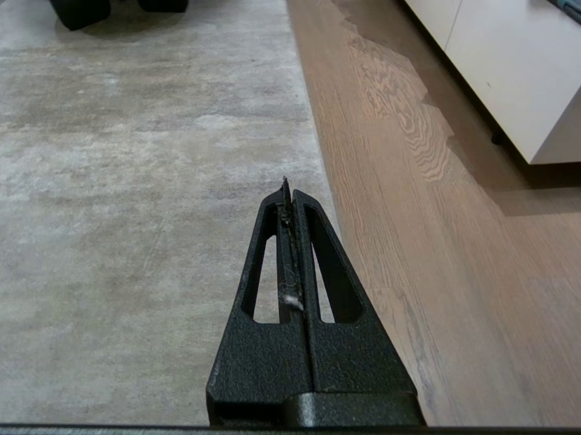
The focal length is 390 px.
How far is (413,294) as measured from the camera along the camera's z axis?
2.906ft

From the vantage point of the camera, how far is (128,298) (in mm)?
839

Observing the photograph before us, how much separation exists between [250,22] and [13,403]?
168.9cm

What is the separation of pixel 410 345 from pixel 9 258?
940mm

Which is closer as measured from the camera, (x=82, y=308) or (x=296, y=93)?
(x=82, y=308)

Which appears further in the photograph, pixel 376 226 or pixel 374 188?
pixel 374 188

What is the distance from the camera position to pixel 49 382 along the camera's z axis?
2.342 feet

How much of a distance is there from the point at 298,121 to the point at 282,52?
47.6 centimetres

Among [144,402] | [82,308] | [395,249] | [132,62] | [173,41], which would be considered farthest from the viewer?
[173,41]

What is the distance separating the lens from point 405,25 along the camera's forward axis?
1.798m

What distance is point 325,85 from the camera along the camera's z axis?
144.7cm

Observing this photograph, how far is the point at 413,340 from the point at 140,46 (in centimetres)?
153.1

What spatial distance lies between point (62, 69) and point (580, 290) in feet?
5.887

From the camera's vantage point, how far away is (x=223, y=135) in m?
1.225

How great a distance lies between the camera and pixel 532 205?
3.552ft

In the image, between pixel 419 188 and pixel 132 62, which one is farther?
pixel 132 62

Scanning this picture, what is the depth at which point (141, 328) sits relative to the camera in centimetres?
79.2

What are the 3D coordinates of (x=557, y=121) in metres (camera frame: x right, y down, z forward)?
(0.587, -0.213, 0.925)

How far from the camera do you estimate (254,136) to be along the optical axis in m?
1.230

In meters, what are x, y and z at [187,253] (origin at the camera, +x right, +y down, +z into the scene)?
(-0.250, 0.088, 0.924)

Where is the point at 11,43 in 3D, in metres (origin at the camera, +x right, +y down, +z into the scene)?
(-1.219, -0.763, 1.608)

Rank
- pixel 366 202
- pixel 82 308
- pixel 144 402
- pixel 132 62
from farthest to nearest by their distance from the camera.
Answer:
pixel 132 62 → pixel 366 202 → pixel 82 308 → pixel 144 402

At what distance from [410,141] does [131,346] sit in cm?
97.3
